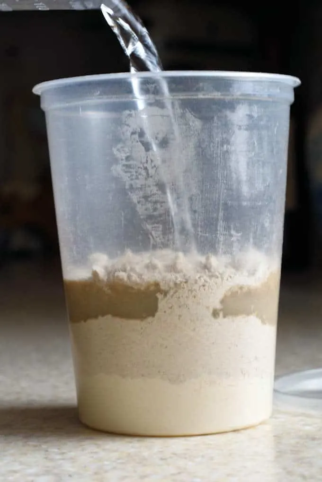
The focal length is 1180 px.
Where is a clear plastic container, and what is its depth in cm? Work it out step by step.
Location: (170, 242)
Endpoints: (165, 72), (176, 433)
Apparent size = √((176 − 165)² + (433 − 72)²) = 361 px
Physical size ≈ 14.9 cm
Depth = focal length × physical size / apparent size = 1180 × 14.9 / 361 = 48.7 cm
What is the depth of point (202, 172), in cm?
47.9
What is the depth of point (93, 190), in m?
0.490
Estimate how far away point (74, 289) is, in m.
0.503
